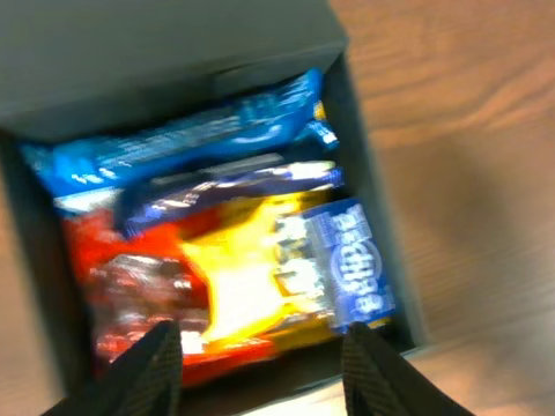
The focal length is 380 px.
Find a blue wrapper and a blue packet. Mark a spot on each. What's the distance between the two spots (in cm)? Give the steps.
Blue wrapper: at (291, 178), depth ≈ 22.1 cm
Blue packet: at (250, 126), depth ≈ 22.1 cm
Difference in the image plane ≈ 3.9 cm
Depth difference = 22.1 - 22.1 = 0.0 cm
Distance = √(difference in the image plane² + depth difference²) = √(3.9² + 0.0²) = 3.9 cm
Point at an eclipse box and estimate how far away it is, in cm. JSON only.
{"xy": [93, 67], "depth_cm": 19.6}
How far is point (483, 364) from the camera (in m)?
0.304
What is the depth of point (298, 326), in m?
0.244
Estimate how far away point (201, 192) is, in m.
0.208
